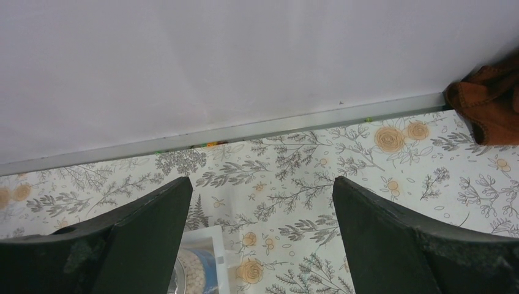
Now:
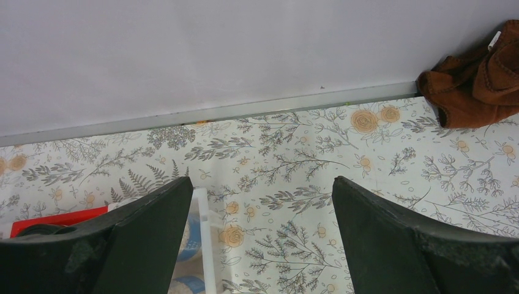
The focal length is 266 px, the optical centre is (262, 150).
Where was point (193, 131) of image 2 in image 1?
[204, 155]
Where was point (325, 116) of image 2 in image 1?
[346, 134]
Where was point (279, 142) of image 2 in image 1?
[297, 165]
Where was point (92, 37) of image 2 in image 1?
[93, 65]
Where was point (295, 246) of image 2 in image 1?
[320, 282]
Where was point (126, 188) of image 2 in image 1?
hidden
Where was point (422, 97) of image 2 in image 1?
[453, 111]
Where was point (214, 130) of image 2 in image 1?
[226, 153]
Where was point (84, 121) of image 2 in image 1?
[89, 146]
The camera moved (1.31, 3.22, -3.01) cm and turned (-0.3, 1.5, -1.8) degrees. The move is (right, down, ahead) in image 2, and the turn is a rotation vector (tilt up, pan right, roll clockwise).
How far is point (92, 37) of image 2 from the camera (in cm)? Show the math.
Match in image 1: (93, 65)
Lens distortion: small
With the camera's turn undone = (93, 65) rotated by (0.3, -1.5, 1.8) degrees = (86, 57)
Parallax in y = 57 - 37 = 20 px
Pixels from centre = 57 - 150 = -93 px
Depth = (focal length × move down - pixels from centre × move ahead) / parallax = (266 × 3.22 - (-93) × (-3.01)) / 20 = (856.52 - 279.93) / 20 = 576.59 / 20 = 28.8 cm
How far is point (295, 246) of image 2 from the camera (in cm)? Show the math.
Match in image 1: (320, 282)
Lens distortion: small
With the camera's turn undone = (320, 282) rotated by (0.3, -1.5, 1.8) degrees = (308, 281)
Parallax in y = 281 - 246 = 35 px
Pixels from centre = 281 - 150 = 131 px
Depth = (focal length × move down - pixels from centre × move ahead) / parallax = (266 × 3.22 - 131 × (-3.01)) / 35 = (856.52 - (-394.31)) / 35 = 1250.83 / 35 = 35.7 cm
